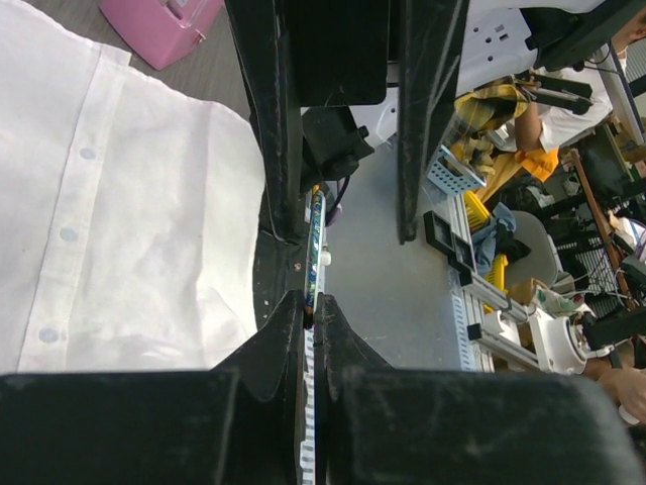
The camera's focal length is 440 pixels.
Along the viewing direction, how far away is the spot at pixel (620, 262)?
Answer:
97.2 inches
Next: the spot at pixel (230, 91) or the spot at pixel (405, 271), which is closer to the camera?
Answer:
The spot at pixel (230, 91)
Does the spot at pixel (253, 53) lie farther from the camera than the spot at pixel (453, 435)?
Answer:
Yes
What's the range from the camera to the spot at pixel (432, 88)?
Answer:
5.1 inches
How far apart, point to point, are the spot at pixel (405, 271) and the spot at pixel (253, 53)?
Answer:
25.5 inches
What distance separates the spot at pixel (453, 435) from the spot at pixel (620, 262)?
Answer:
116.2 inches
